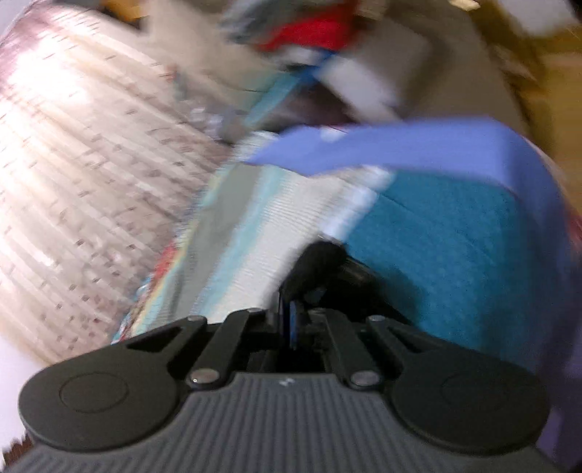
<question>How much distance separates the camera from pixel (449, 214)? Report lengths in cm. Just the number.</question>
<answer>22.8</answer>
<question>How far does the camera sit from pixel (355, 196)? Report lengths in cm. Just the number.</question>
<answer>37.5</answer>
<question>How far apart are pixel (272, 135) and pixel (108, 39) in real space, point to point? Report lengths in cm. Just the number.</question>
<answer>151.0</answer>
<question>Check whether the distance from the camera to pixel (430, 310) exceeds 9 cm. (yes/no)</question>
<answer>yes</answer>
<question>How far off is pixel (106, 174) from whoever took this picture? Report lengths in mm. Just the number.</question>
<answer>1302</answer>
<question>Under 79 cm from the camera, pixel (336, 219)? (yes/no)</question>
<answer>yes</answer>
